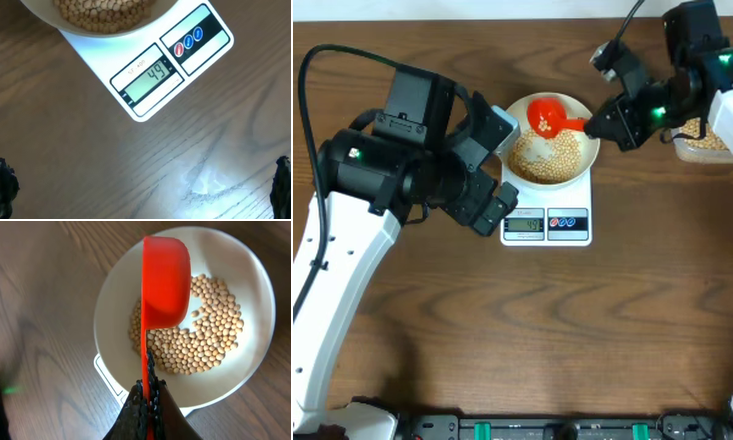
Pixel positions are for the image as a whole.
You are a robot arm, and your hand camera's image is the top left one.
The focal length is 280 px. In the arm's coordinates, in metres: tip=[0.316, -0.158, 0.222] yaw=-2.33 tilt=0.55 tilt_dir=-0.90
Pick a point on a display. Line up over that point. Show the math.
Display: pixel (149, 77)
Where the gripper would land: (128, 127)
Error right in the picture ≈ 0.023 m
Error up in the picture ≈ 0.057 m
Picture right, in the arm's axes = (cos(yaw), sin(yaw)) = (cos(-2.33), sin(-2.33)) = (-0.688, -0.725)
Picture up, in the arm's axes = (-sin(yaw), cos(yaw)) = (0.725, -0.688)
Move = error right * picture right + error up * picture up = 0.023 * (-0.688, -0.725) + 0.057 * (0.725, -0.688) = (0.026, -0.056) m
New position = tip + move = (0.316, -0.158) + (0.026, -0.056) = (0.342, -0.214) m
Distance to move = sqrt(0.026^2 + (-0.056)^2) = 0.062 m
Lined up before moving (within 0.02 m)? 0.062 >= 0.02, so no
